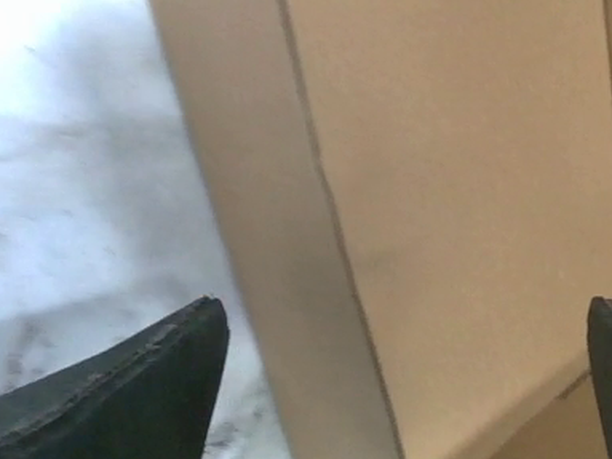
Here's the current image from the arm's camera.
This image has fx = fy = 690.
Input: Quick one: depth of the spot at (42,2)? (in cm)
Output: 15.7 centimeters
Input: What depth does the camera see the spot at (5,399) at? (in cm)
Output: 10.1 centimeters
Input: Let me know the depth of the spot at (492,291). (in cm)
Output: 25.0 centimeters
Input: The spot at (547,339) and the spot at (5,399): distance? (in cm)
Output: 22.3 centimeters
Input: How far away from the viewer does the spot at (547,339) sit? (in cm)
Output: 27.4 centimeters
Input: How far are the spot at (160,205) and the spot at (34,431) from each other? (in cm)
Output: 9.6 centimeters
